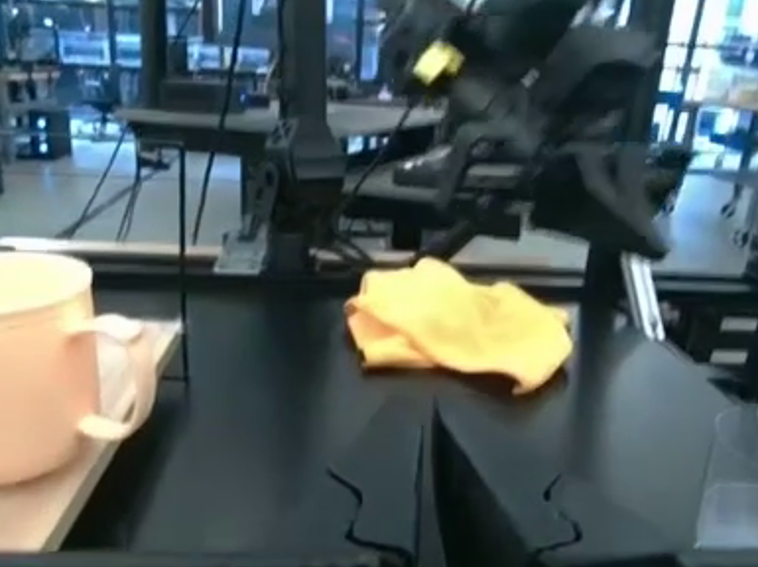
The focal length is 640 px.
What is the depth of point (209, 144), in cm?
105.0
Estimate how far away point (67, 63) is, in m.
4.28
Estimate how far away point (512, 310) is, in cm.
56.8
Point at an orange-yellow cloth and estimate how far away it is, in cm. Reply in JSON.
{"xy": [430, 319], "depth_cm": 53.6}
